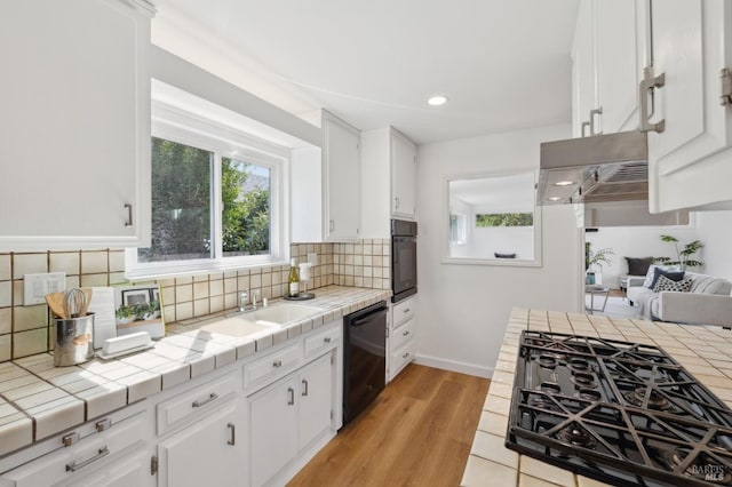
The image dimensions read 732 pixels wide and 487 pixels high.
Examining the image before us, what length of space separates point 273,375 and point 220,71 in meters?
1.73

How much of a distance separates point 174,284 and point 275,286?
744 millimetres

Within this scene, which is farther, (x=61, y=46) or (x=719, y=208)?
(x=61, y=46)

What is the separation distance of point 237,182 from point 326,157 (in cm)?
68

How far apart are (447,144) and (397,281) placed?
1.48 m

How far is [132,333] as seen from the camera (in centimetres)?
132

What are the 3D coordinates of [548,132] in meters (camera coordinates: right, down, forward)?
(1.58, -0.97, 2.73)

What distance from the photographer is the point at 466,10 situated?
1343 millimetres

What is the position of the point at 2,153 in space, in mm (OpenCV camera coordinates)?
(-1065, -263, 921)

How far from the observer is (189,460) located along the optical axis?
1.17m

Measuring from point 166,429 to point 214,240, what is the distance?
1.17m

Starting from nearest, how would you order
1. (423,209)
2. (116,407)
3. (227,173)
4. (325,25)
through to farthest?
(116,407)
(325,25)
(227,173)
(423,209)

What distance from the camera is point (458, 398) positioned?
2.61 metres

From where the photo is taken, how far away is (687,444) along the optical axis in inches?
23.4

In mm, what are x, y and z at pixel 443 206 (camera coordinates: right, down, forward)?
(782, -376, 3178)

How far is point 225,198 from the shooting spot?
6.89ft

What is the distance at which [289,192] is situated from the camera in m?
2.54

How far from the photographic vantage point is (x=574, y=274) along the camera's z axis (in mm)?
2650

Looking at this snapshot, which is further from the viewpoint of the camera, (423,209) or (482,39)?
(423,209)

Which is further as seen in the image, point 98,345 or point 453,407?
point 453,407

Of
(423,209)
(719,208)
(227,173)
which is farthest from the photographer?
(423,209)

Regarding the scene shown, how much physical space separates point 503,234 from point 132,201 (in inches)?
155

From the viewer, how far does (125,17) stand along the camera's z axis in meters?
1.19
